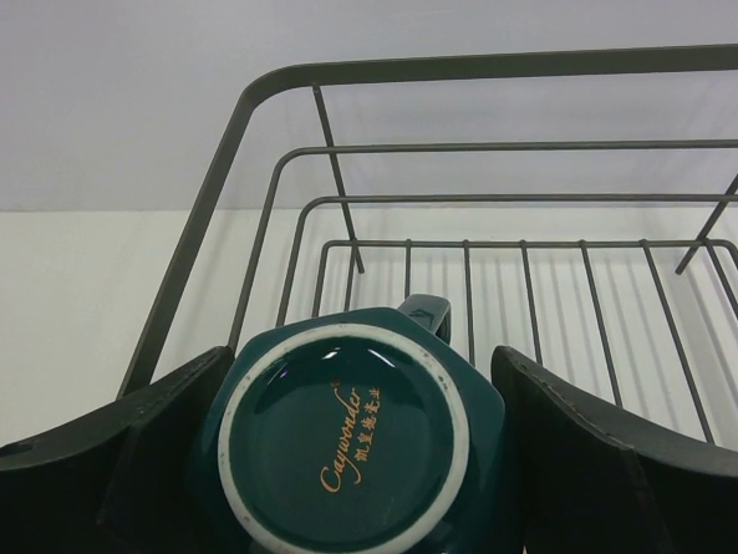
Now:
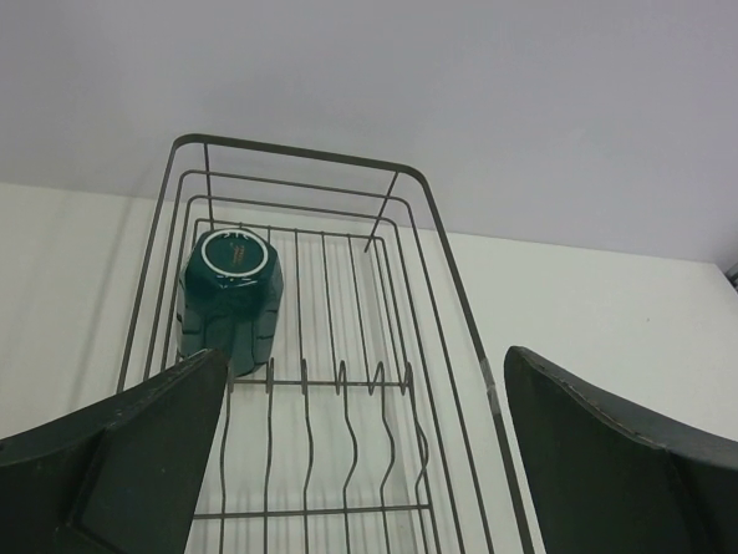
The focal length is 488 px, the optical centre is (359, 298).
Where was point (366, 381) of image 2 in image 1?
out of view
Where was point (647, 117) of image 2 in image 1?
out of view
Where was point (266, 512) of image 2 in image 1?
out of view
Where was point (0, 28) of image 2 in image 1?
out of view
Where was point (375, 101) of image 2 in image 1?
out of view
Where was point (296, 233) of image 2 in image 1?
[525, 249]
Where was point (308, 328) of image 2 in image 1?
hidden
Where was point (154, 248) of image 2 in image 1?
[257, 304]
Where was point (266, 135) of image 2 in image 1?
[449, 44]
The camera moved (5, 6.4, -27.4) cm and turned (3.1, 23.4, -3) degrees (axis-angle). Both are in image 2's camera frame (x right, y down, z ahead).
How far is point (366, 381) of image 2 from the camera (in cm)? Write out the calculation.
Same point in image 1: out of view, so can't triangulate
Depth by eye ≈ 46.5 cm
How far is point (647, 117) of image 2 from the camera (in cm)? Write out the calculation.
Same point in image 1: out of view, so can't triangulate
Depth by eye ≈ 53.4 cm
